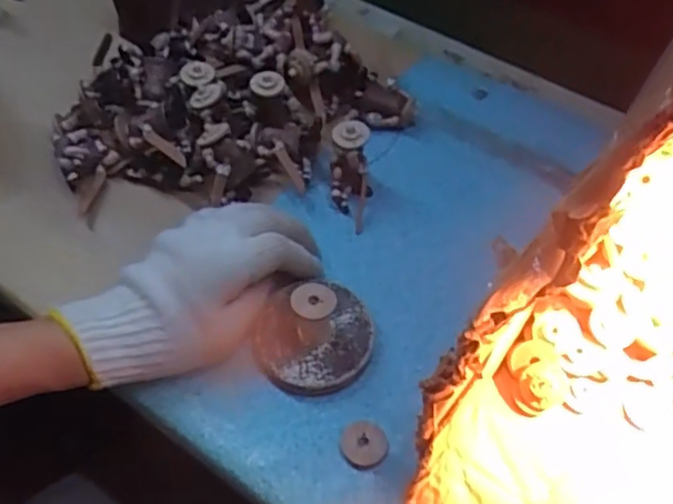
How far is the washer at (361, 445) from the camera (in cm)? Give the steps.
Edges: (339, 445), (388, 445)
True size ≈ 3.0 cm
Size in pixels = 388 - 339 = 49 px
Focal length ≈ 660 px
Distance = focal length · true size / size in pixels = 660 · 3.0 / 49 = 40.4 cm
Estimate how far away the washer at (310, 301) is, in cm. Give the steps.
Edges: (289, 301), (337, 301)
True size ≈ 3.0 cm
Size in pixels = 337 - 289 = 48 px
Distance = focal length · true size / size in pixels = 660 · 3.0 / 48 = 41.2 cm
